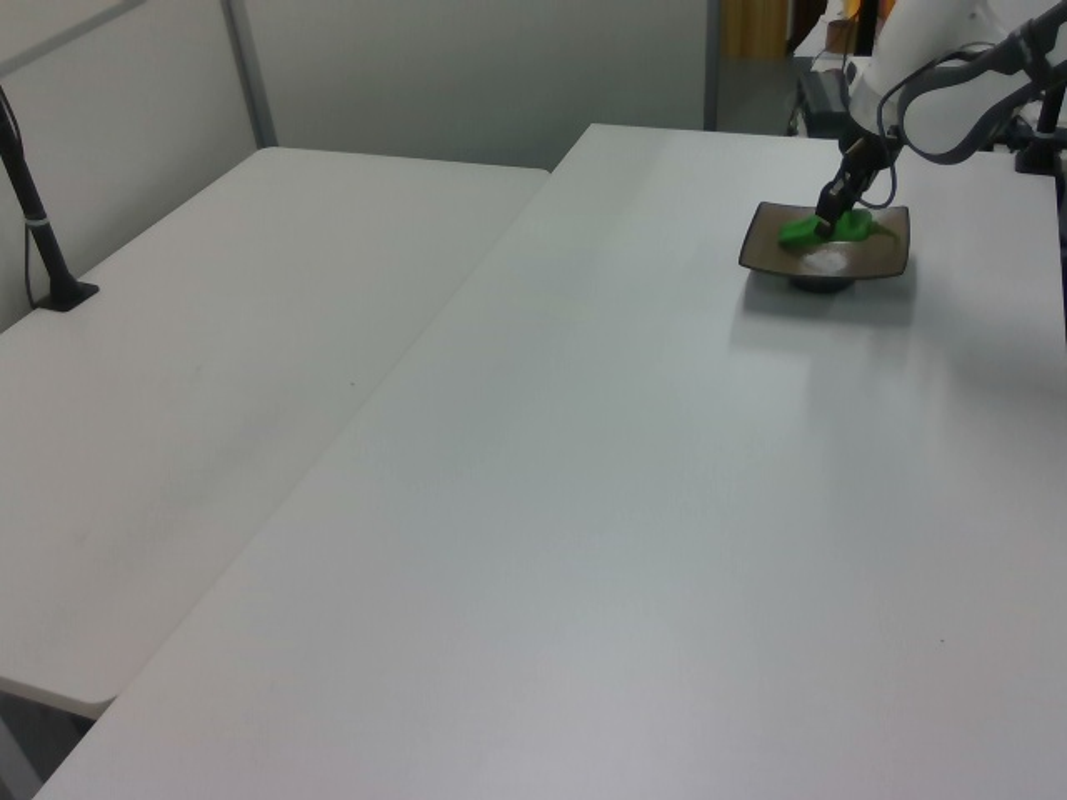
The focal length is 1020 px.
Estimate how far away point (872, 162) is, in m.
1.239
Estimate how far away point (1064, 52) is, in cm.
94.9
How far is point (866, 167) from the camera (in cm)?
124.6
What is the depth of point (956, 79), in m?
1.023
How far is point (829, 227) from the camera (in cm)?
134.2
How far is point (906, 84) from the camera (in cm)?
114.5
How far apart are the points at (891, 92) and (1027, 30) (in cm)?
20.4
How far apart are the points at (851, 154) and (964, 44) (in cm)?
18.7
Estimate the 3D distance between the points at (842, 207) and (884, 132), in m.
0.132
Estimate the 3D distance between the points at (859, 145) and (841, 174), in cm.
4.6
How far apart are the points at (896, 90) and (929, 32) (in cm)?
7.8
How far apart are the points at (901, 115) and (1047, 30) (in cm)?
16.5
